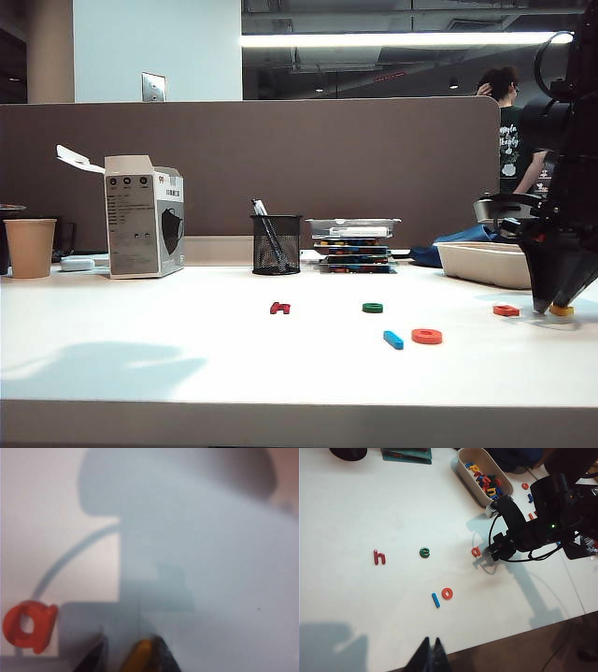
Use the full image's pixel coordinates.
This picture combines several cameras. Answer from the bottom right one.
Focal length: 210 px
Q1. How far off is the blue bar near 435,599 from the hand's fingertips? Reply in plain English.
A1. Straight-line range from the fingertips to the blue bar near 435,599: 35.0 centimeters.

